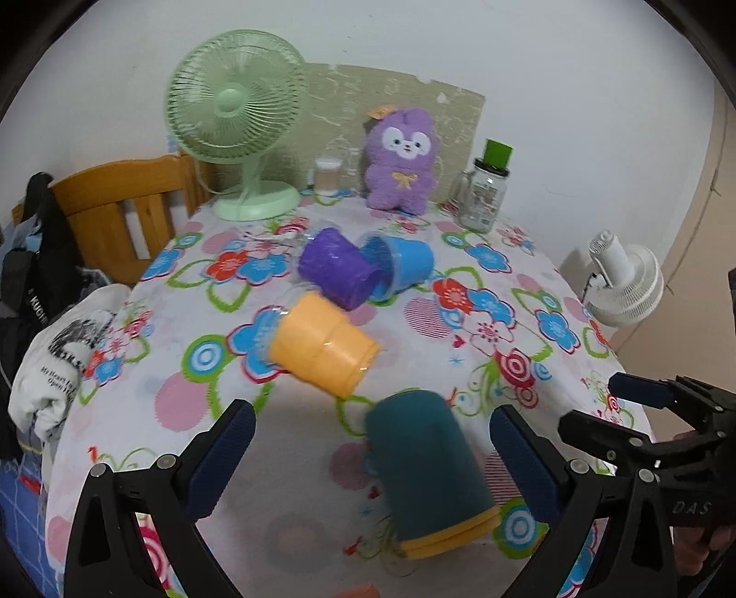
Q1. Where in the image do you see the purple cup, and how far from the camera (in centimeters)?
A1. column 336, row 269, 27 centimetres

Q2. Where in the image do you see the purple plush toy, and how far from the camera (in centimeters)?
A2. column 405, row 160, 45 centimetres

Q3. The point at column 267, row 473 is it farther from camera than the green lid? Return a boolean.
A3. False

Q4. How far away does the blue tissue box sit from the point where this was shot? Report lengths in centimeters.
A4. Blue tissue box not visible

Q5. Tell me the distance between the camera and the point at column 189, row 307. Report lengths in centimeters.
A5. 27 centimetres

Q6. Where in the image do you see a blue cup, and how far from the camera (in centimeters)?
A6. column 399, row 264, 28 centimetres

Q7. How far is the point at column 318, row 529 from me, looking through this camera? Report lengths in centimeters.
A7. 15 centimetres

